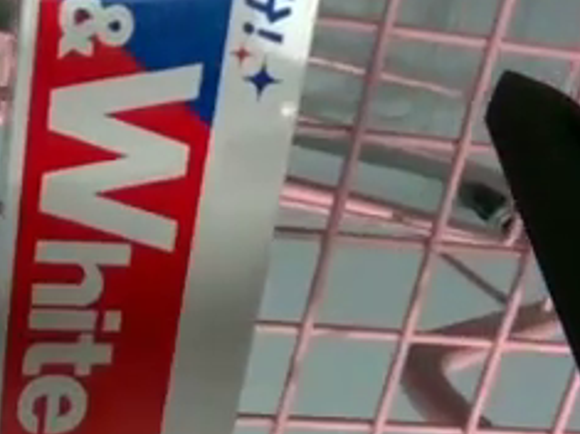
Could you tell me how far apart the spot at pixel x=265, y=70 and the spot at pixel x=171, y=398 really are?

roughly 4.6 centimetres

Which sits in front relative to the camera, the spot at pixel x=215, y=50 or the spot at pixel x=571, y=230?

the spot at pixel x=215, y=50

distance from camera to the spot at pixel x=171, y=398?

roughly 10.9 centimetres

Now find how far the spot at pixel x=230, y=334 is from the spot at pixel x=571, y=230.

roughly 4.7 centimetres

From the camera, how far is the spot at pixel x=230, y=334?

roughly 10.9 centimetres

how far apart the spot at pixel x=215, y=50 and the spot at pixel x=245, y=99

roughly 0.7 centimetres

How far from the camera would you say the spot at pixel x=265, y=70 is?

roughly 9.6 centimetres

